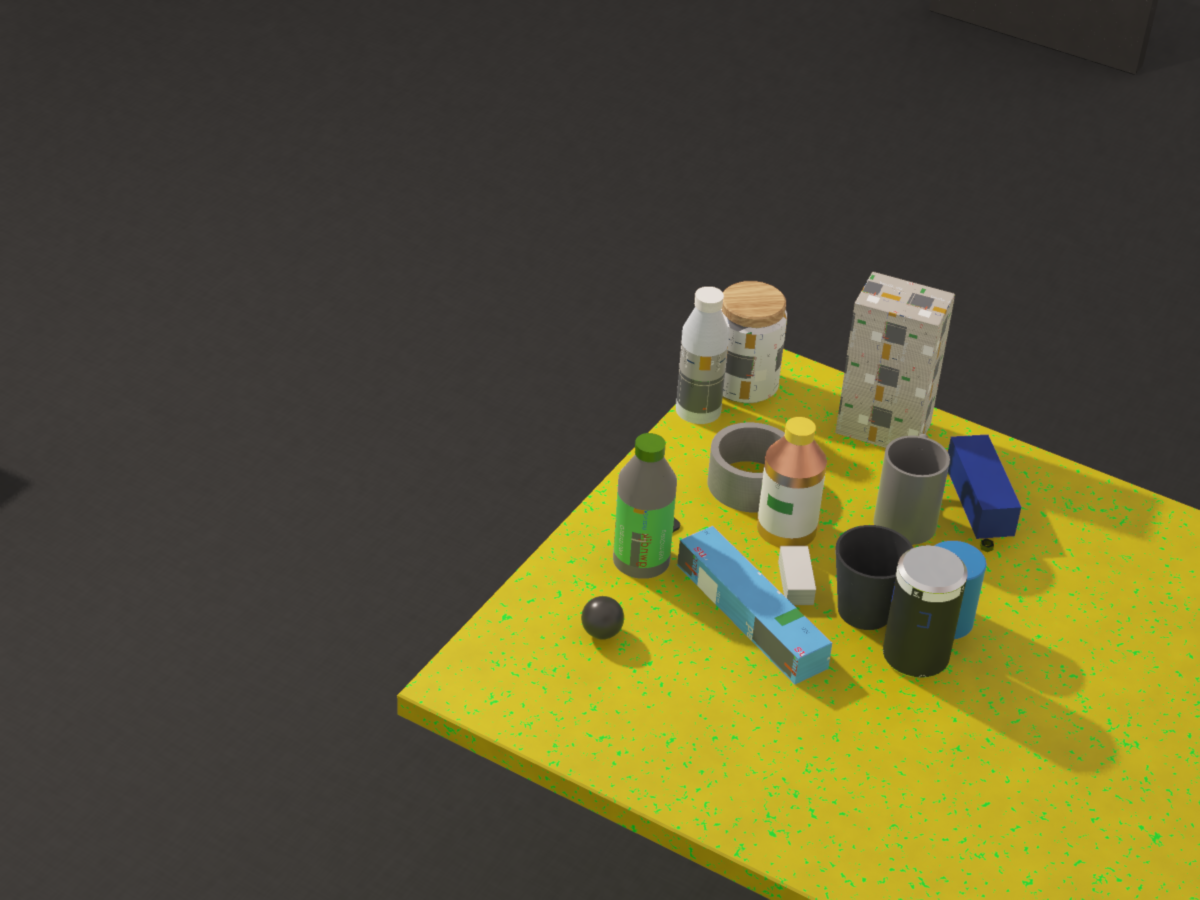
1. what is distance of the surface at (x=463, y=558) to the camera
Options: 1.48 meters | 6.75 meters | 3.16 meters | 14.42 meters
3.16 meters
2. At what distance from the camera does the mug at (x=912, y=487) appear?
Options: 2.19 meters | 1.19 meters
2.19 meters
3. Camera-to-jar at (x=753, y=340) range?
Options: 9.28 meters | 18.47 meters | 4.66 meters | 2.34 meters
2.34 meters
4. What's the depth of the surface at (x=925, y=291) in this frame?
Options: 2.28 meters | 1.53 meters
2.28 meters
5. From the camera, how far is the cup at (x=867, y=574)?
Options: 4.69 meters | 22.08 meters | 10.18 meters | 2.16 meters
2.16 meters
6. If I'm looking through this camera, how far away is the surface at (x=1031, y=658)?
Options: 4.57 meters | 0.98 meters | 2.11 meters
2.11 meters
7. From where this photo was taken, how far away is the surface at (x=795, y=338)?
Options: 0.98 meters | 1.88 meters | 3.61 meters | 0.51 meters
3.61 meters
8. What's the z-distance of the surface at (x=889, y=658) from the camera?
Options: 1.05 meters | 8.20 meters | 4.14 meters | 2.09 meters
2.09 meters
